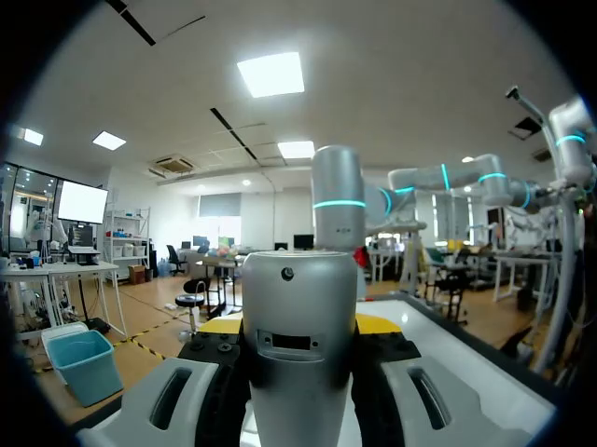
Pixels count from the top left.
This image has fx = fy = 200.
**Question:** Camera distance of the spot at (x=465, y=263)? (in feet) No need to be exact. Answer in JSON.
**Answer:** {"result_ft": 6}

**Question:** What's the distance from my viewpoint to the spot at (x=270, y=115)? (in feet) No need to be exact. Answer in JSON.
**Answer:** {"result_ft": 7}

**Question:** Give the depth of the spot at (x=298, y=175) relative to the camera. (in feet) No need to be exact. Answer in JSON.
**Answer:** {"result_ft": 14}

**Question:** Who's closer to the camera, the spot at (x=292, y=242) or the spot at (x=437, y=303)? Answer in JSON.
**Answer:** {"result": "spot at (x=437, y=303)"}

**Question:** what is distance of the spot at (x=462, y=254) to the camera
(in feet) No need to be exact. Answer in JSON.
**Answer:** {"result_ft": 8}

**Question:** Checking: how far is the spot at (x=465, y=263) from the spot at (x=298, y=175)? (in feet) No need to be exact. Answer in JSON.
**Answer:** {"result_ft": 12}

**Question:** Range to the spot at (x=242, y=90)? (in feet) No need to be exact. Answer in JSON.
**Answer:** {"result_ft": 6}

